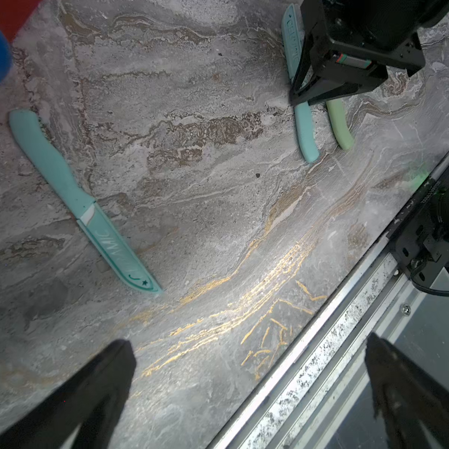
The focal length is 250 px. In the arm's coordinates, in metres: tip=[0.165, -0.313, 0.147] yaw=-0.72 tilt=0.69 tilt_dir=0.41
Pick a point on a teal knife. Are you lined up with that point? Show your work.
Teal knife: pixel (46, 158)
Going straight down, the gripper lands at: (201, 295)
Gap right in the image ≈ -0.120 m
Gap up in the image ≈ 0.102 m
Image right, in the arm's axes = (cos(yaw), sin(yaw)) = (cos(-0.72), sin(-0.72)) = (0.752, -0.659)
Image up, in the arm's axes = (-sin(yaw), cos(yaw)) = (0.659, 0.752)
Move = gap right × image right + gap up × image up = -0.120 × (0.752, -0.659) + 0.102 × (0.659, 0.752) = (-0.023, 0.156) m
Goal = tip + move = (0.165, -0.313) + (-0.023, 0.156) = (0.142, -0.157) m
Distance to move = √((-0.023)² + 0.156²) = 0.158 m
Lined up (within 0.02 m)? 0.158 ≥ 0.02, so no
